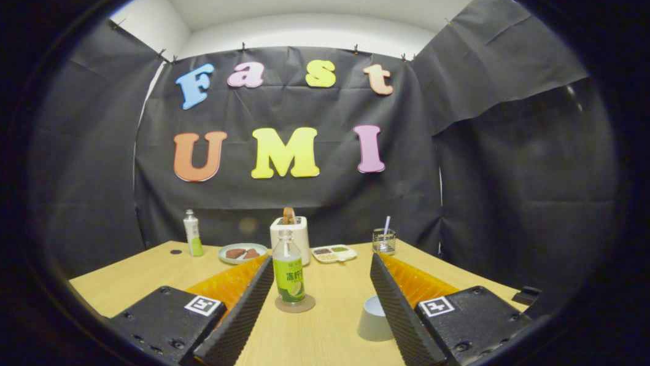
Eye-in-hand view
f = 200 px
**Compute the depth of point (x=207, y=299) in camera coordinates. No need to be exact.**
65 mm.

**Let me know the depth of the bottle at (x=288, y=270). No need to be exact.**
353 mm.

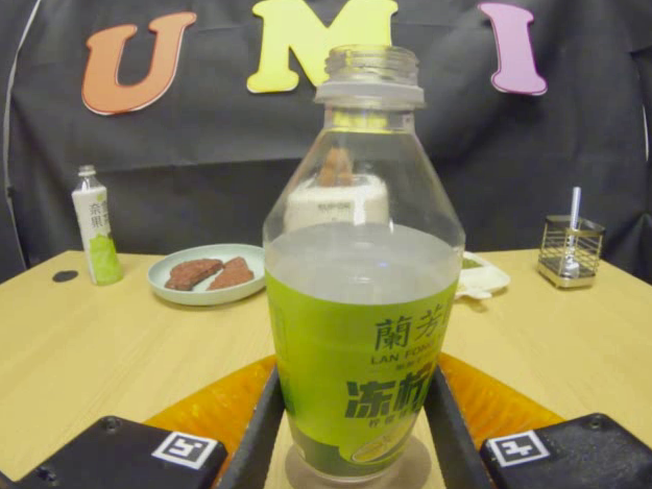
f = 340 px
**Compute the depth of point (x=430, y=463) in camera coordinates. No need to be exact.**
160 mm.

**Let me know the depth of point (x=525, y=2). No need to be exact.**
512 mm.

